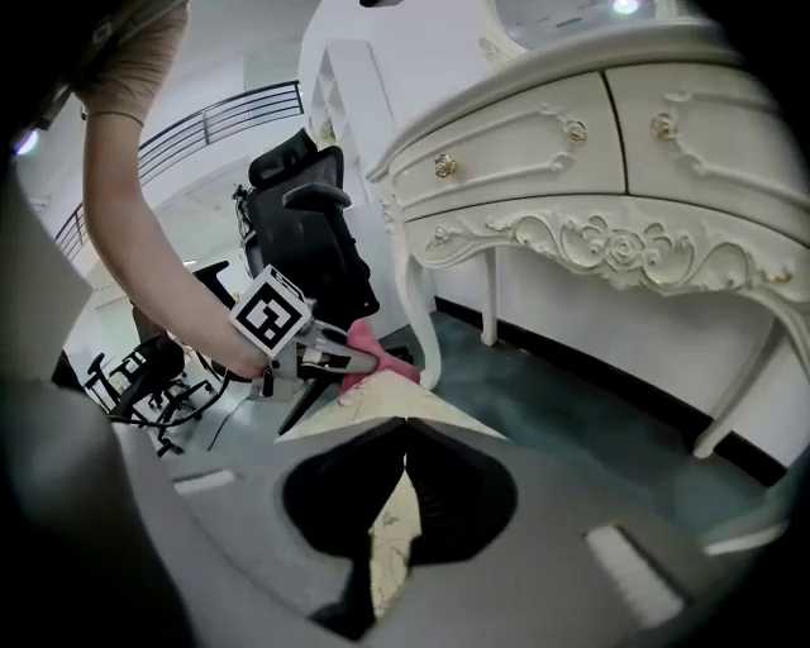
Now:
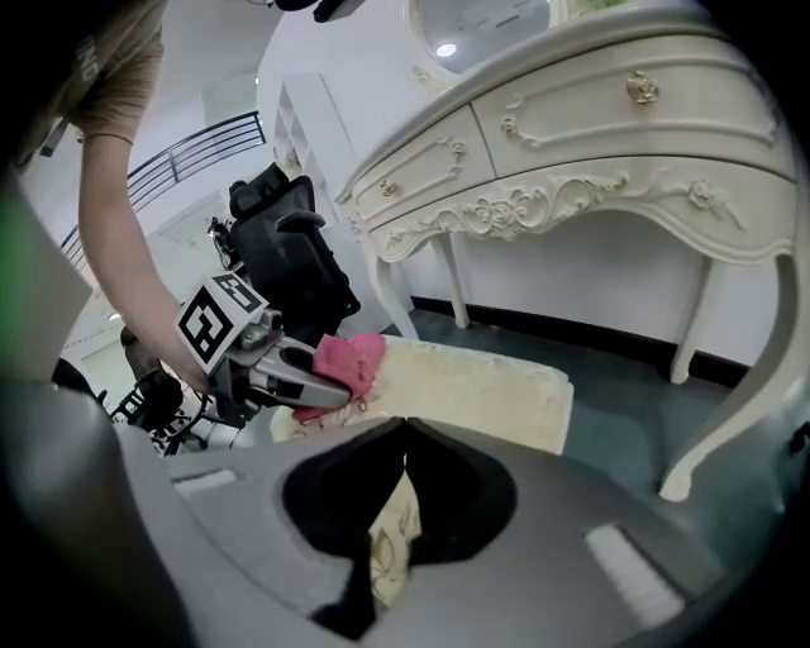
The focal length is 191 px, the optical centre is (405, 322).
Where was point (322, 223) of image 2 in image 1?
[346, 202]
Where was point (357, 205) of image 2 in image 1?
[394, 185]
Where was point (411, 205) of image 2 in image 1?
[477, 197]
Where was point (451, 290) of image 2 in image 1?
[484, 301]
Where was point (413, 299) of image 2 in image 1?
[437, 300]
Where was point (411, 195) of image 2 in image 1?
[480, 182]
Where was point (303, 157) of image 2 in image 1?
[338, 129]
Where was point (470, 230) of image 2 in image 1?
[564, 257]
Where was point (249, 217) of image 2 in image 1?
[269, 186]
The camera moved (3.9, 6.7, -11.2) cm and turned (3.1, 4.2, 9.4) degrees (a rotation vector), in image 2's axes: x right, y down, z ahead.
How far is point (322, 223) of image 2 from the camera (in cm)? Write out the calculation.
In image 1: (346, 202)
Lens distortion: too large to triangulate
Depth by eye ≈ 56.4 cm
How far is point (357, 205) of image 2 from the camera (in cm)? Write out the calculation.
In image 1: (394, 185)
Lens distortion: too large to triangulate
Depth by eye ≈ 45.6 cm
